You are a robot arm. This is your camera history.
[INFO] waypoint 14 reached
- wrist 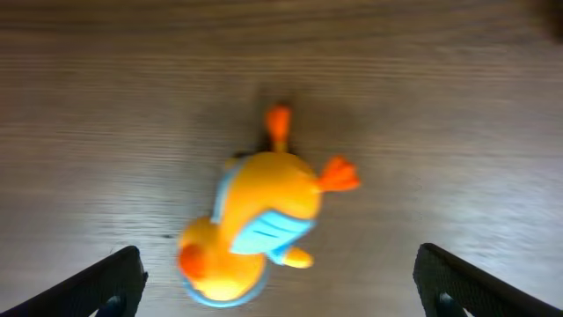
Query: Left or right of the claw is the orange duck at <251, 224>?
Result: left
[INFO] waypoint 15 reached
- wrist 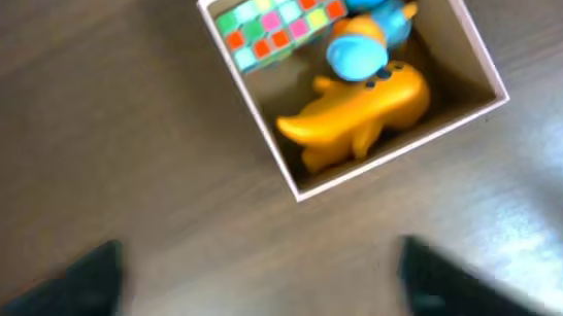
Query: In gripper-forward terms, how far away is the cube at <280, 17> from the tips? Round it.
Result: ~10 inches
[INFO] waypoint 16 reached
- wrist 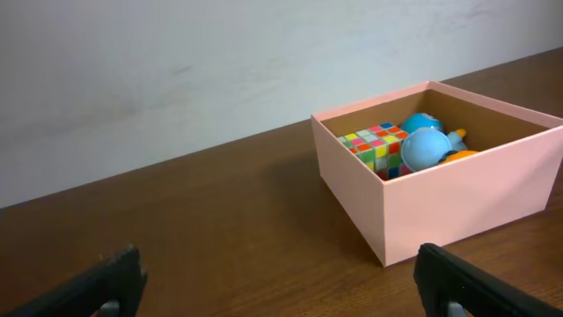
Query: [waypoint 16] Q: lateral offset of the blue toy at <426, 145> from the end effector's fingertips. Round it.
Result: 7 inches to the right
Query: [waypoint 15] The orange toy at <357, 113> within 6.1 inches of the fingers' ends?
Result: no
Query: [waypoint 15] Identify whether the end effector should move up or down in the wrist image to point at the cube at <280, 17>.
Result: up
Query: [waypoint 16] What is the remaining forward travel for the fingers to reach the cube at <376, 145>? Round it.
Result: ~11 inches
